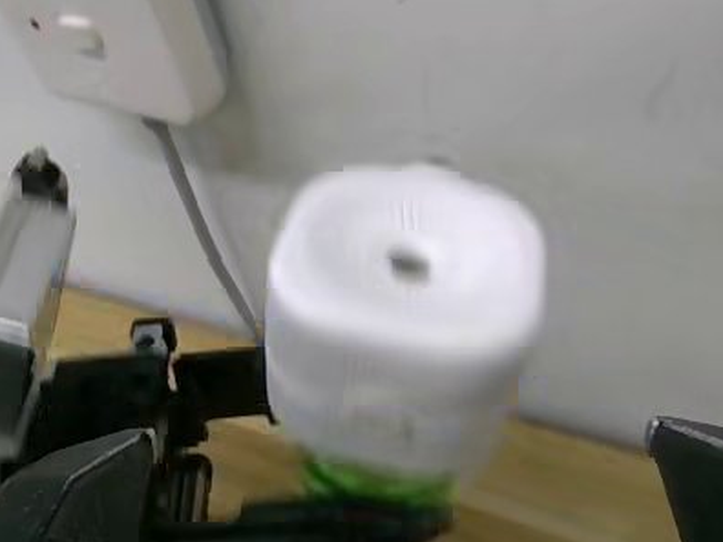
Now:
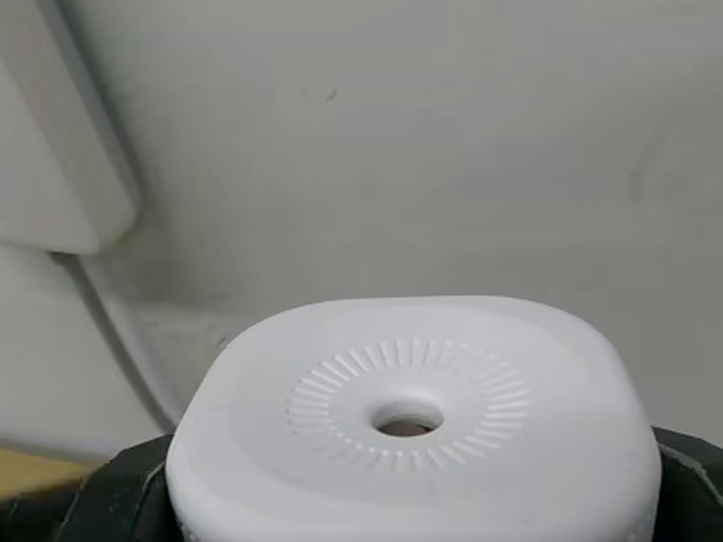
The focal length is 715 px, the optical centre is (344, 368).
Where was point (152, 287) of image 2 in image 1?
[229, 158]
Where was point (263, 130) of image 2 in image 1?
[341, 26]
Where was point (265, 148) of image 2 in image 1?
[341, 43]
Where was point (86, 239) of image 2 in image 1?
[182, 110]
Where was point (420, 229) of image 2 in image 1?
[468, 127]
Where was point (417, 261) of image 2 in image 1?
[462, 156]
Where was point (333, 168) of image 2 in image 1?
[398, 66]
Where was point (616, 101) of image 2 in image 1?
[645, 31]
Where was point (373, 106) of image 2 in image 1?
[438, 15]
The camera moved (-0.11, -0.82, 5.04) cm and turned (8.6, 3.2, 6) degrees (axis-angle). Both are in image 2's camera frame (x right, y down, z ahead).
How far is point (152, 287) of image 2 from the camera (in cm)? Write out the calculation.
In image 1: (229, 158)
Lens distortion: small
Without the rotation = (229, 158) rotated by (-8.6, -3.2, -6) degrees = (176, 283)
Disparity in x = 176 − 152 = 24 px
Pixels from centre = 176 − 344 = -168 px
Depth = (focal length × move right − pixels from centre × move ahead) ÷ disparity = (715 × (-0.11) − (-168) × 5.04) ÷ 24 = (-78.65 − (-846.72)) ÷ 24 = 768.07 ÷ 24 = 32.0 cm
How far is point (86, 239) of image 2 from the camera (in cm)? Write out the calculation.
In image 1: (182, 110)
Lens distortion: small
Without the rotation = (182, 110) rotated by (-8.6, -3.2, -6) degrees = (127, 242)
Disparity in x = 127 − 86 = 41 px
Pixels from centre = 127 − 344 = -217 px
Depth = (focal length × move right − pixels from centre × move ahead) ÷ disparity = (715 × (-0.11) − (-217) × 5.04) ÷ 41 = (-78.65 − (-1093.68)) ÷ 41 = 1015.03 ÷ 41 = 24.8 cm
